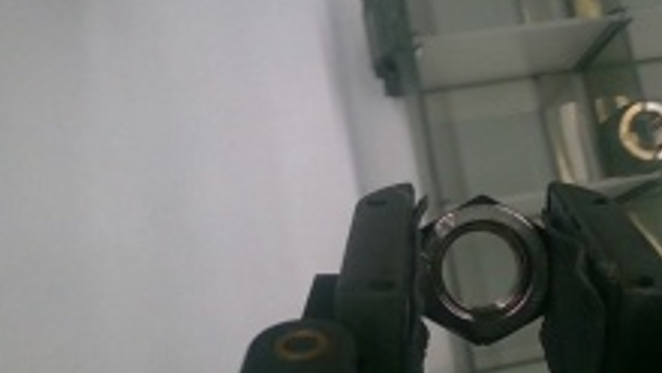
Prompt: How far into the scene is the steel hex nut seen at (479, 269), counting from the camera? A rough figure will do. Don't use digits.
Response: nine centimetres

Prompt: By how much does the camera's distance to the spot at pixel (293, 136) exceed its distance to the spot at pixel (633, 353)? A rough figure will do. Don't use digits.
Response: fifteen centimetres

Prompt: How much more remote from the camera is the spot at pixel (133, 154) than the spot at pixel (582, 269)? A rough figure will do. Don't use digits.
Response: fourteen centimetres

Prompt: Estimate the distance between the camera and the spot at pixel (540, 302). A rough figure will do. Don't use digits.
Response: nine centimetres

